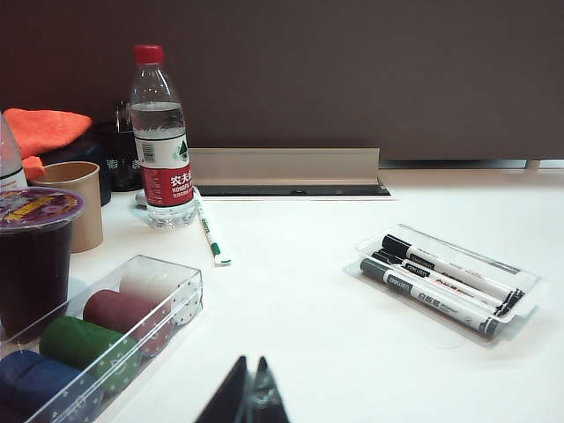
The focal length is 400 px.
<question>How long is the packaging box at (527,283) in actual size?</question>
<answer>About 6.6 inches.</answer>
<question>What's the camera's distance to the green-and-white pen at (210,236)?</question>
<answer>About 20.0 inches.</answer>
<question>Farther one, the table at (307,300) or the paper cup at (77,201)?</question>
<answer>The table.</answer>
<question>What's the depth of the packaging box at (527,283) in this frame?</question>
<answer>About 15.0 inches.</answer>
<question>Depth to the markers at (441,283), please.</question>
<answer>About 15.6 inches.</answer>
